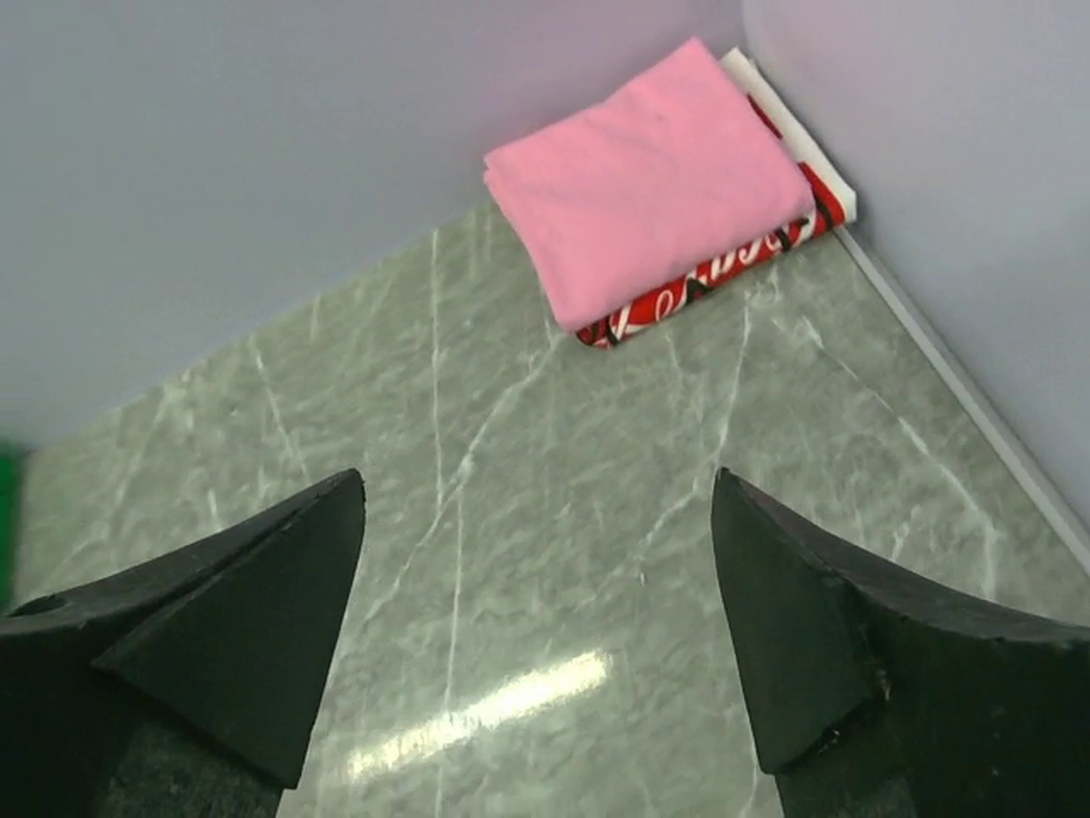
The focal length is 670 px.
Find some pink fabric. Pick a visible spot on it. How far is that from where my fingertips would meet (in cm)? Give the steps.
Where the fingertips would meet: at (534, 489), depth: about 14.9 cm
Pink fabric: at (668, 174), depth: about 58.0 cm
Ahead = object depth - fingertip depth = 58.0 - 14.9 = 43.1 cm
Right of the fingertips: about 10.1 cm
Down from the fingertips: about -21.9 cm
Straight-line distance = sqrt(ahead^2 + right^2 + down^2) = sqrt(43.1^2 + 10.1^2 + (-21.9)^2) = 49.4 cm
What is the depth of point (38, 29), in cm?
45.4
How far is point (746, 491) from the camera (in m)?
0.127
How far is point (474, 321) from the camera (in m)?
0.649
